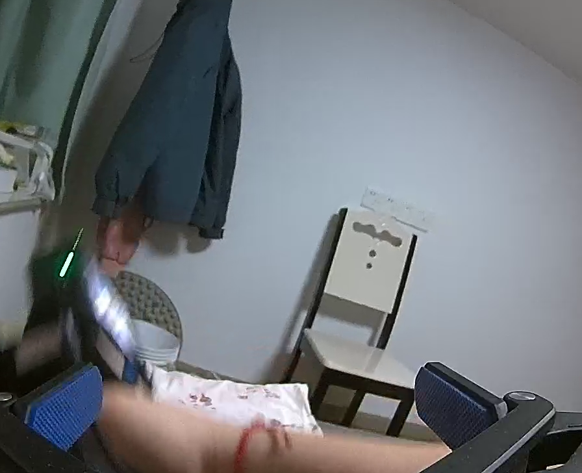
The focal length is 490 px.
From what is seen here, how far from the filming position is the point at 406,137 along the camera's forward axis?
6.783 ft

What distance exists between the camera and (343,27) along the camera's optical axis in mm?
1960

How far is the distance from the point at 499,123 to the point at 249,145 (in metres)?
1.197

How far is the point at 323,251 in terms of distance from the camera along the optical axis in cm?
202.5

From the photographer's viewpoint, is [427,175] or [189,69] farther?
[427,175]

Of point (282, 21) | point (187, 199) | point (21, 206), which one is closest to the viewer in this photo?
point (21, 206)

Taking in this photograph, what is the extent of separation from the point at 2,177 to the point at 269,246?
1106 millimetres

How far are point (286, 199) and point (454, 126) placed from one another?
0.845m

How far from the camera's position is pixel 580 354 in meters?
2.459

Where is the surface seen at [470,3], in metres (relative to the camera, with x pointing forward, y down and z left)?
(2.004, -1.074, -0.843)

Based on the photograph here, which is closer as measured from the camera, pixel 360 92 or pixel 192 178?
pixel 192 178

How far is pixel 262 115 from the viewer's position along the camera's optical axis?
191.2 cm

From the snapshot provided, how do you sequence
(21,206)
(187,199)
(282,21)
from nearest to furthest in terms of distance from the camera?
1. (21,206)
2. (187,199)
3. (282,21)

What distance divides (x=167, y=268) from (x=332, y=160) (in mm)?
789

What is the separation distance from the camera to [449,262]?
7.117 ft

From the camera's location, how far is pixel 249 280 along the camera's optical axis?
1.971 meters

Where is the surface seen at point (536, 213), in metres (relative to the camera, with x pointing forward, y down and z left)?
(2.268, -0.123, -1.235)

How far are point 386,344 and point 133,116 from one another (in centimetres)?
132.0

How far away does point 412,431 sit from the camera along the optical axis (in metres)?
2.181

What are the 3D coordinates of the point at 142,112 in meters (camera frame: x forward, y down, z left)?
(1.340, -0.356, 0.419)

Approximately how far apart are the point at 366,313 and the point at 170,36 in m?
1.331

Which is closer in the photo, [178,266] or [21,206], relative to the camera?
[21,206]

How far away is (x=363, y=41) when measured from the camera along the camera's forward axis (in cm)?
198.5
